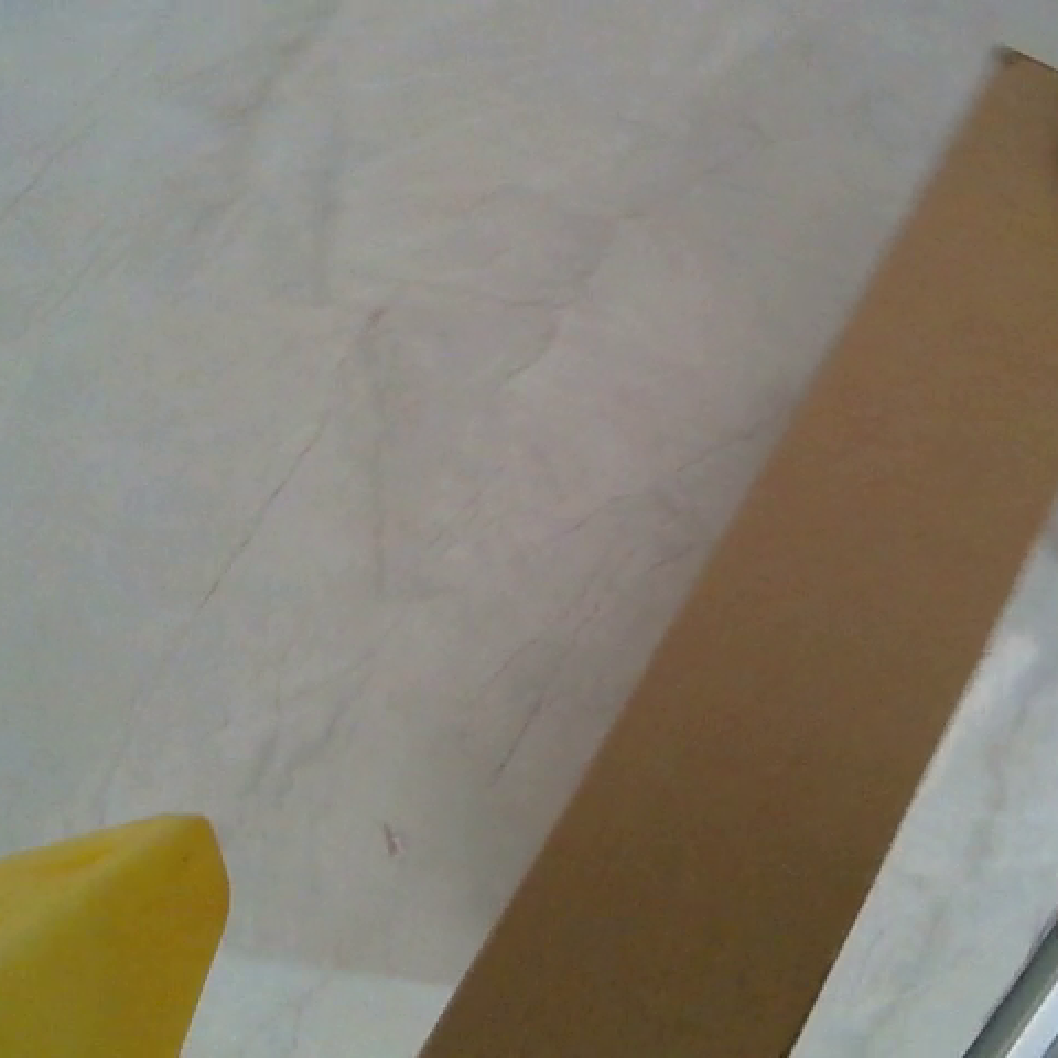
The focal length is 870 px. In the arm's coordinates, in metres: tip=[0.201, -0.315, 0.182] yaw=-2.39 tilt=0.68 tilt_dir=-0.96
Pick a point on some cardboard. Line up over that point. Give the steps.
Cardboard: at (677, 924)
Where the gripper would land: (619, 827)
Offset right in the image ≈ 0.008 m
Offset up in the image ≈ -0.013 m
Image right, in the arm's axes = (cos(yaw), sin(yaw)) = (cos(-2.39), sin(-2.39)) = (-0.731, -0.683)
Image up, in the arm's axes = (-sin(yaw), cos(yaw)) = (0.683, -0.731)
Move = offset right · image right + offset up · image up = 0.008 · (-0.731, -0.683) + (-0.013) · (0.683, -0.731) = (-0.015, 0.004) m
Goal = tip + move = (0.201, -0.315) + (-0.015, 0.004) = (0.186, -0.311) m
Length of the move = √((-0.015)² + 0.004²) = 0.016 m
Lined up to begin with (within 0.02 m)? 0.016 < 0.02, so yes
